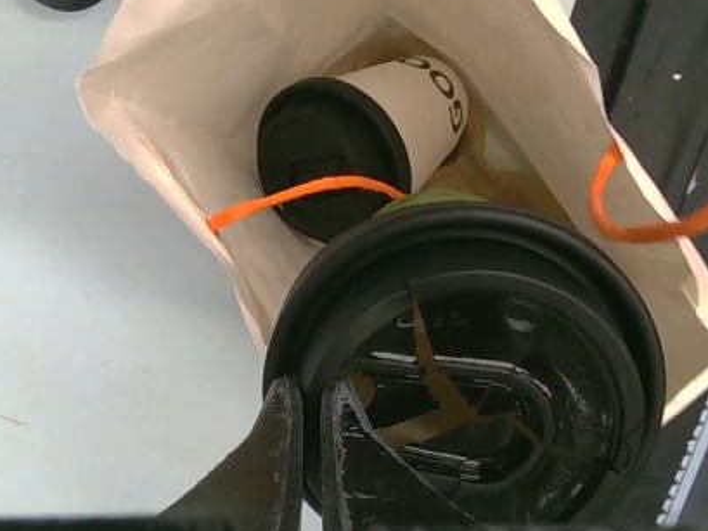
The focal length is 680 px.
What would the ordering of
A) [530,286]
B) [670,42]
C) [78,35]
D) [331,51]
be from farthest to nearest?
[78,35] > [670,42] > [331,51] > [530,286]

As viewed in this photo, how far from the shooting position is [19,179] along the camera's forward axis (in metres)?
0.506

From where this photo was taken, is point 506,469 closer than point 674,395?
Yes

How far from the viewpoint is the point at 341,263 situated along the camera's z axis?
0.146 metres

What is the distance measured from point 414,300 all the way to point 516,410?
3.7 cm

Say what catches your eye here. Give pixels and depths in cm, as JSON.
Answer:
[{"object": "white cup", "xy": [366, 123], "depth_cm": 32.3}]

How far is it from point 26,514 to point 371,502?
55.1 cm

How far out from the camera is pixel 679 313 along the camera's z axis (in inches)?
8.16

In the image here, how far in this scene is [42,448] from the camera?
0.521m

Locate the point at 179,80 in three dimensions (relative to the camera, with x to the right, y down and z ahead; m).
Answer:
(-0.066, -0.069, 0.256)

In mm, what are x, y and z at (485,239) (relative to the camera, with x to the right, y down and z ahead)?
(28, -5, 144)

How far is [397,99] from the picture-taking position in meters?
0.339

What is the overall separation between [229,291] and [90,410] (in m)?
0.150

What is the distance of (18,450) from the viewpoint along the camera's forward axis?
52.5 centimetres

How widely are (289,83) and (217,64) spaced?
3.37 inches

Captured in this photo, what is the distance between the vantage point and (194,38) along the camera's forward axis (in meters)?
0.244

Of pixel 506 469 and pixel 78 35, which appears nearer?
pixel 506 469

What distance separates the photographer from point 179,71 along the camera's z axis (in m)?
0.252
